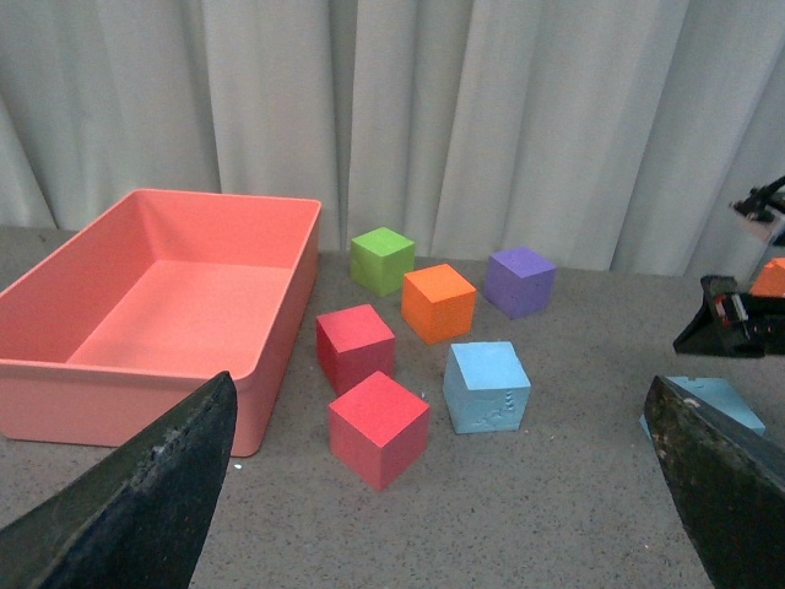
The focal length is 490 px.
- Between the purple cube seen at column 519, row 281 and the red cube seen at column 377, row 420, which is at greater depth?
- The purple cube.
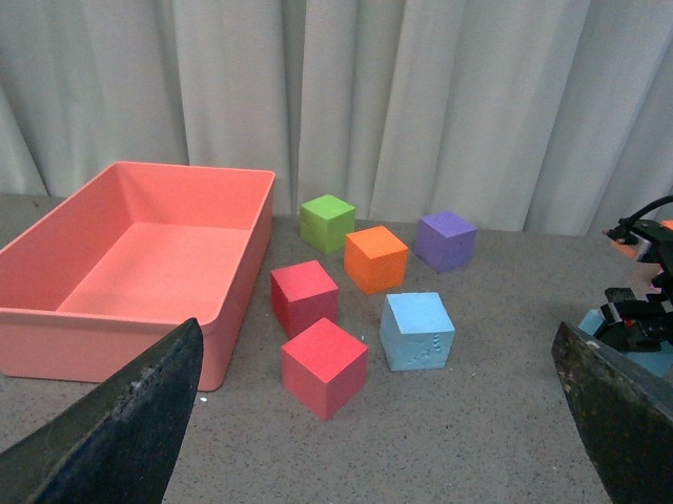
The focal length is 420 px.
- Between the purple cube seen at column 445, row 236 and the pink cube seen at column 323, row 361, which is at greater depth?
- The purple cube.
